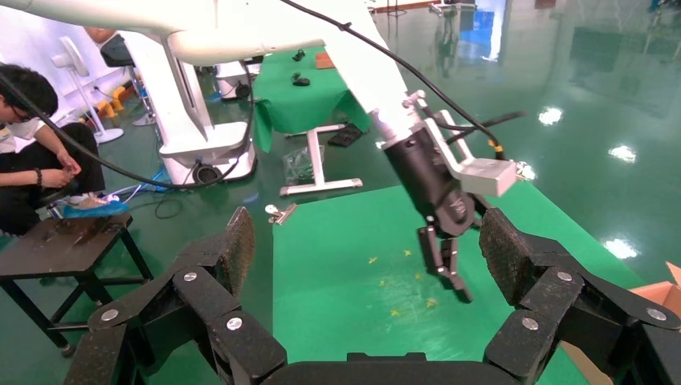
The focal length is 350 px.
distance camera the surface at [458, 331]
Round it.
Somewhere near 0.50 meters.
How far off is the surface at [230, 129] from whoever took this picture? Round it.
That's 2.31 meters.
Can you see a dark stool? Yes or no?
yes
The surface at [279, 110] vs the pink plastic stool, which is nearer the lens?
This photo doesn't show any pink plastic stool.
